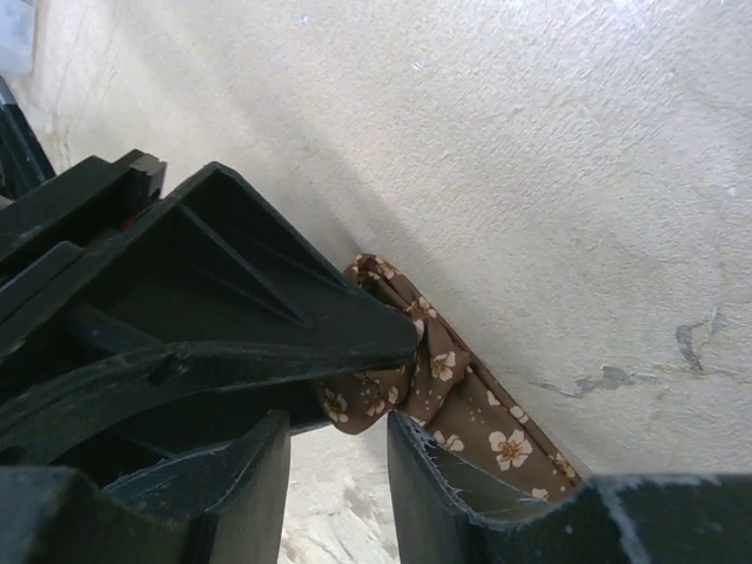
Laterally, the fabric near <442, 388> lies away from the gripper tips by 3.4 cm to the right.
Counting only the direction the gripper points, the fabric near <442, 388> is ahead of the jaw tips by 1.4 cm.
